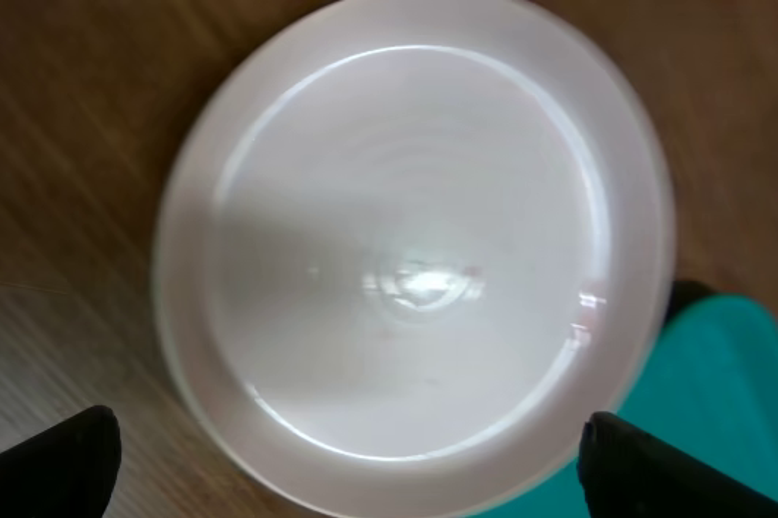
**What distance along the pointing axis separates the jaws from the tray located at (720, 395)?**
Approx. 12.7 cm.

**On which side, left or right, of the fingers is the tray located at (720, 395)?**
Right, no doubt.

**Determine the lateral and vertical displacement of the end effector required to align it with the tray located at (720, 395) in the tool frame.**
Move the gripper 20.0 cm right and 10.3 cm down.

